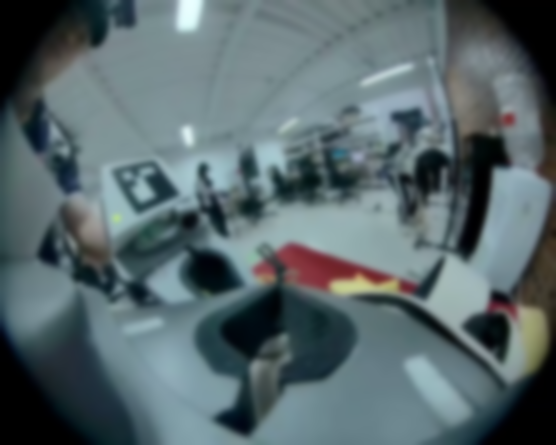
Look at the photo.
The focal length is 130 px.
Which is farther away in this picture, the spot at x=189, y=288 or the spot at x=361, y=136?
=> The spot at x=361, y=136
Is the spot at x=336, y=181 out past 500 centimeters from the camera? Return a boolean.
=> False
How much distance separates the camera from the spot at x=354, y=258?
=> 119.8 centimeters
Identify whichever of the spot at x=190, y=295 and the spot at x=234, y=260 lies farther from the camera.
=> The spot at x=234, y=260
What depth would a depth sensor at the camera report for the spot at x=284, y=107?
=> 323.0 centimeters
